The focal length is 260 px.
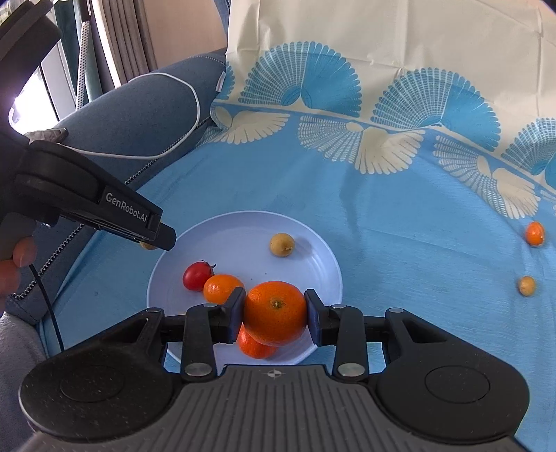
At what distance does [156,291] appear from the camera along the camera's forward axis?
0.794 ft

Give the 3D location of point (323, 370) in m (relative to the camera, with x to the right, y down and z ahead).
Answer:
(0.012, 0.034, 0.057)

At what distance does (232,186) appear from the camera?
1.242ft

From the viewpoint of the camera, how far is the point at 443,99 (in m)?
0.375

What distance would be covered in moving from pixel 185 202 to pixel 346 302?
0.850ft

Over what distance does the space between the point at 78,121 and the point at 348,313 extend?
434 mm

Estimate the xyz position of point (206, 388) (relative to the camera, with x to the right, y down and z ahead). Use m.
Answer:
(-0.016, 0.035, 0.050)

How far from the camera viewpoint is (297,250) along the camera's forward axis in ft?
0.929

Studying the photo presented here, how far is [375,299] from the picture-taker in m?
0.245

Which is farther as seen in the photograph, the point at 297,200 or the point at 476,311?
the point at 297,200

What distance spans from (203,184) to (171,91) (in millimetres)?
204

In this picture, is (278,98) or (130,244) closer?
(130,244)

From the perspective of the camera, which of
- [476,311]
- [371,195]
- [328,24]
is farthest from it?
[328,24]

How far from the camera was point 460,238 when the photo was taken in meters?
0.282

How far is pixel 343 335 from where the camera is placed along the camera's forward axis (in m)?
0.076

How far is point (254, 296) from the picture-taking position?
12.2 centimetres

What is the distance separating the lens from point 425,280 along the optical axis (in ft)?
0.827

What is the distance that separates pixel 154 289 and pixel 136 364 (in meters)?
0.208

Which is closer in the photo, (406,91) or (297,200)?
(297,200)

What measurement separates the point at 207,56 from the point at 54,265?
554 millimetres

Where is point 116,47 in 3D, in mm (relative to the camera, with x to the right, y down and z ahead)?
(-519, -603, 562)

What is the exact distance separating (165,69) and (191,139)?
18.3 centimetres

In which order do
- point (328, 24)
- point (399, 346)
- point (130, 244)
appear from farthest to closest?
point (328, 24) → point (130, 244) → point (399, 346)
